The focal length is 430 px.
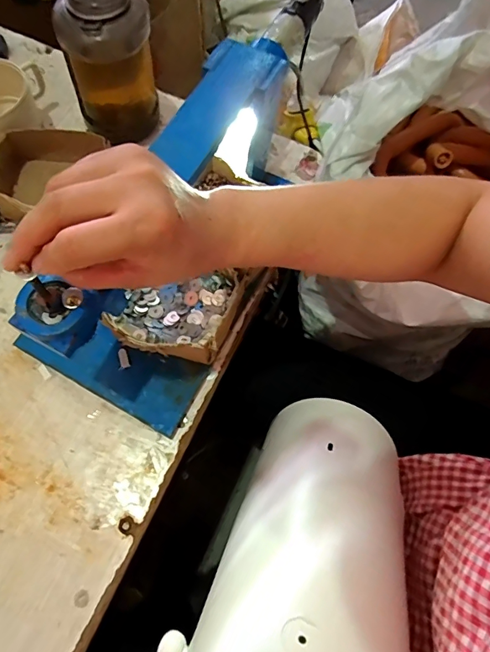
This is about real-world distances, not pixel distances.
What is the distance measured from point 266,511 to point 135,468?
0.140 m

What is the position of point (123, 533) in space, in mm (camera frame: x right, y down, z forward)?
(-116, 194, 413)

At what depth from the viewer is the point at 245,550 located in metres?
0.353

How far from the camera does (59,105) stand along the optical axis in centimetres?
59.4

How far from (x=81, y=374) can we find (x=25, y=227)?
0.249 meters

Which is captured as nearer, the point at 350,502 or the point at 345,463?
the point at 350,502

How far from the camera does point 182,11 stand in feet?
3.076

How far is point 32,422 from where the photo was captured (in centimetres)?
43.8

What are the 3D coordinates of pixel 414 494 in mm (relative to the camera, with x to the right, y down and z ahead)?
(173, 173, 482)

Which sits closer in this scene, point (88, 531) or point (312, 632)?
point (312, 632)

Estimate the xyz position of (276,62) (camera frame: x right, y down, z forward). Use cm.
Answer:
(3.1, -26.9, 42.3)

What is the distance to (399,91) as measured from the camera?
0.516 metres

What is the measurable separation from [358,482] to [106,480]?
237 mm

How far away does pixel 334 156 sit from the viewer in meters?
0.519

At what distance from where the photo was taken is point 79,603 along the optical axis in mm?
392

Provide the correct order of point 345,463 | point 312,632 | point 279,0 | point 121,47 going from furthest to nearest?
point 279,0
point 121,47
point 345,463
point 312,632

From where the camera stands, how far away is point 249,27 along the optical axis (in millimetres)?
1012

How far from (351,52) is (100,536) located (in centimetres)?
121.8

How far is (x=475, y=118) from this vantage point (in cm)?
60.7

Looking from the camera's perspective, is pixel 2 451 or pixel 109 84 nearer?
pixel 2 451

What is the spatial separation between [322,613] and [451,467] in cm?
22.5

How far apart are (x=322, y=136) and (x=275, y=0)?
2.048 feet

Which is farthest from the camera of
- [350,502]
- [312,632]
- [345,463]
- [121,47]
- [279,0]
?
[279,0]
